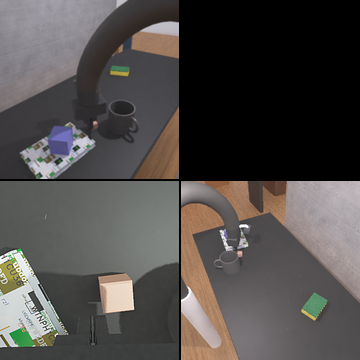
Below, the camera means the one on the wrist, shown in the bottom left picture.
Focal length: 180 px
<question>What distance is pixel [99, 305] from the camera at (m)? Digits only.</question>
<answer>0.164</answer>
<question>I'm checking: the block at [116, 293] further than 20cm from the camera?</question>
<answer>No</answer>
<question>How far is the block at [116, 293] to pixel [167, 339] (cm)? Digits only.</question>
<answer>8.3</answer>
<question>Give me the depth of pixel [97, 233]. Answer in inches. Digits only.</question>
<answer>5.9</answer>
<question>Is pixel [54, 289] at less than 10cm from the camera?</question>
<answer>No</answer>
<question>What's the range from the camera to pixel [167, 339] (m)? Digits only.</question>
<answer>0.172</answer>
